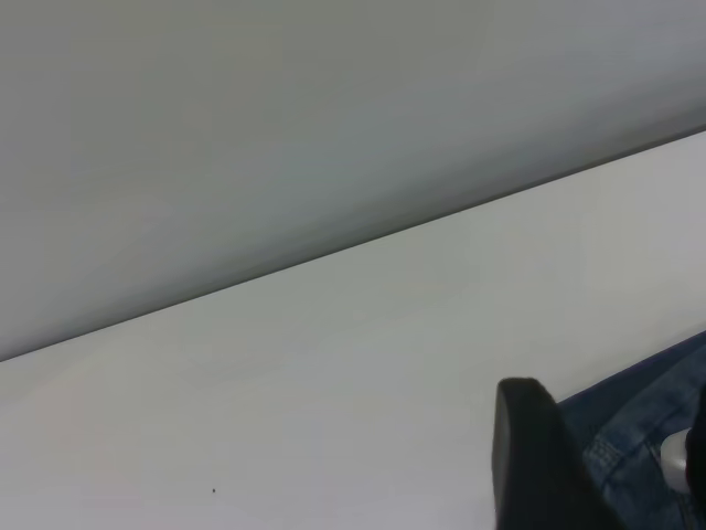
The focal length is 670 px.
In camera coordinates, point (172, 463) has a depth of 19 inches.
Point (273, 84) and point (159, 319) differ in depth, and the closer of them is point (273, 84).
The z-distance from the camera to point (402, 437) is 17 inches.
